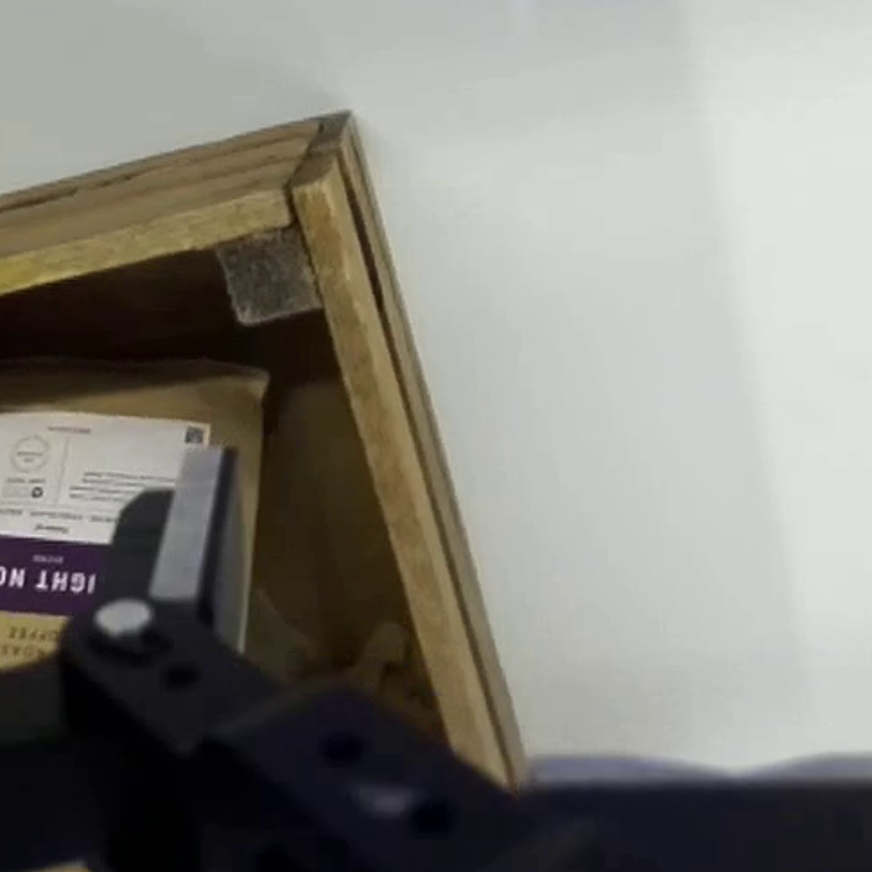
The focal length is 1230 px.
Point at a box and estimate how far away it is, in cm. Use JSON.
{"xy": [151, 295], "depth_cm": 45.8}
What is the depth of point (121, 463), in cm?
41.3
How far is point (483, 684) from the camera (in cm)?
40.7
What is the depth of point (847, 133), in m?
0.43
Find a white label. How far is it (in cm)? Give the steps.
Position in the image: (38, 474)
Edges: (54, 539), (63, 412)
Size in pixels = √((63 - 54)² + (539 - 412)²) = 127 px
True size ≈ 4.4 cm
Distance = focal length × true size / size in pixels = 1230 × 4.4 / 127 = 42.6 cm
